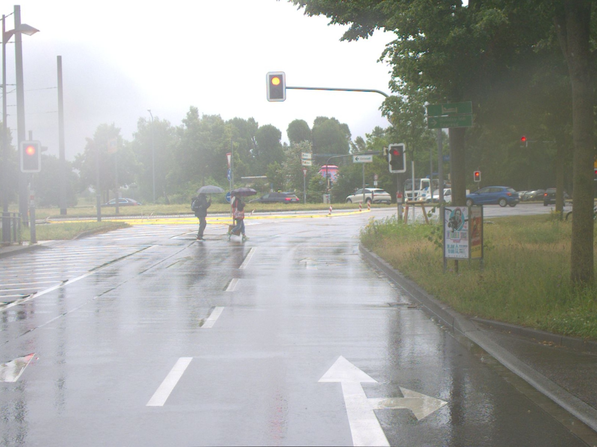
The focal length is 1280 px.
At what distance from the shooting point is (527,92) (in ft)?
78.0

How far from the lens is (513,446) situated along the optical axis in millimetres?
7929

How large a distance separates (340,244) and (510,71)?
136 ft

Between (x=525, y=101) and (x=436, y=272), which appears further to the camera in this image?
(x=525, y=101)

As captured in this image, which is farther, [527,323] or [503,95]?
[503,95]

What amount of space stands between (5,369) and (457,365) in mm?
11348

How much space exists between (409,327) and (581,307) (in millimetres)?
28494

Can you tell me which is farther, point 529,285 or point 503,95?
point 503,95

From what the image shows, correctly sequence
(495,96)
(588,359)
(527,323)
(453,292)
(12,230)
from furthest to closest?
(12,230), (495,96), (453,292), (527,323), (588,359)

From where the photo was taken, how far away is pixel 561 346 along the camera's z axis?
12899mm

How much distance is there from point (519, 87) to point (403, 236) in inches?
331

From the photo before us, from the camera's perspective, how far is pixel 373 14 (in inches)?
982

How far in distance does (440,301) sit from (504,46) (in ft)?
23.7

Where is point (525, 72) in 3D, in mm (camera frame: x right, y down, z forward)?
(4604, -3042, 25934)

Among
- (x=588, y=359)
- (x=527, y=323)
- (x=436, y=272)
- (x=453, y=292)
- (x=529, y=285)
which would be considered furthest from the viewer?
(x=436, y=272)

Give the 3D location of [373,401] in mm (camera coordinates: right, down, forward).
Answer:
(566, 1336, 9645)

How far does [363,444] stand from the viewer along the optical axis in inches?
314

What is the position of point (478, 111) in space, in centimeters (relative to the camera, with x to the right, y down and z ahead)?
(300, -185, 2126)

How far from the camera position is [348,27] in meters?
25.4

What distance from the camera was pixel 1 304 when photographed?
18.4 metres

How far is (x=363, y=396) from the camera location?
388 inches

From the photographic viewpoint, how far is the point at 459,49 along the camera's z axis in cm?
2311

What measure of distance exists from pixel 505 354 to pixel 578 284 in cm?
281
